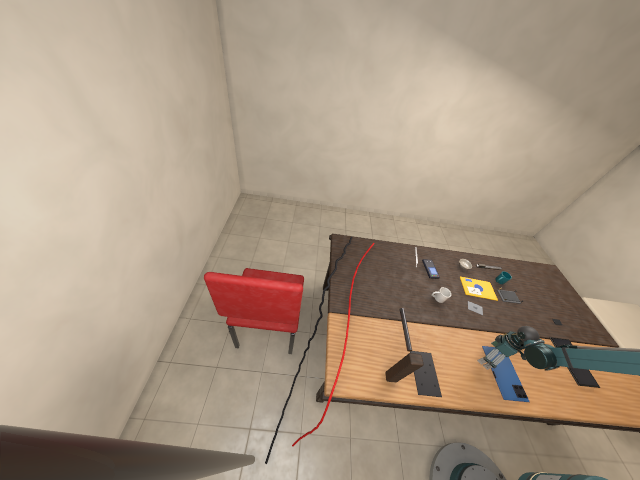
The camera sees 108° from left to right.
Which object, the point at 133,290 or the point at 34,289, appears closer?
the point at 34,289

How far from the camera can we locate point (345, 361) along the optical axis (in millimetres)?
1282

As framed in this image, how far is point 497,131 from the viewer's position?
8.253 ft

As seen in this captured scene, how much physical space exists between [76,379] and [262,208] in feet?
7.638

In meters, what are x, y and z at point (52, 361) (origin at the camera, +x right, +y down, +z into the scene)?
(-1.144, 0.519, 1.005)

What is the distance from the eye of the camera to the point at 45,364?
0.978 meters

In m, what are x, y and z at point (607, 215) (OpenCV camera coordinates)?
(3.318, -0.283, 2.713)

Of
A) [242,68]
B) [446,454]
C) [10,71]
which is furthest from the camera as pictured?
[242,68]

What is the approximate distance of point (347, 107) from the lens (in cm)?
243.5

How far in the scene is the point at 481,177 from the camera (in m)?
2.915

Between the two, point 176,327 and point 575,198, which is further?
point 575,198

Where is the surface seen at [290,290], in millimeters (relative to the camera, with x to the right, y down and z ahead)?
(-142, 243, 1130)

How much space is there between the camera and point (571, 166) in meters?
2.744

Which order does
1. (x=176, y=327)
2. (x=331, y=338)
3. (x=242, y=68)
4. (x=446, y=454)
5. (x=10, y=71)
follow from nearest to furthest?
(x=10, y=71) < (x=331, y=338) < (x=446, y=454) < (x=176, y=327) < (x=242, y=68)

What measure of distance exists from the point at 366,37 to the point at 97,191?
2292 millimetres

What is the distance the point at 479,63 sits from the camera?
2109 millimetres

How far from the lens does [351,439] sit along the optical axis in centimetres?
164.8

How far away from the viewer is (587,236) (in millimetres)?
2877

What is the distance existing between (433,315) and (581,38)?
2.624 m

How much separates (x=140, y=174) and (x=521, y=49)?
3117mm

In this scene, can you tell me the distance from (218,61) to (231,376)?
8.785 ft

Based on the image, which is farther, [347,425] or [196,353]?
[196,353]

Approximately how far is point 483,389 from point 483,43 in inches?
104.28
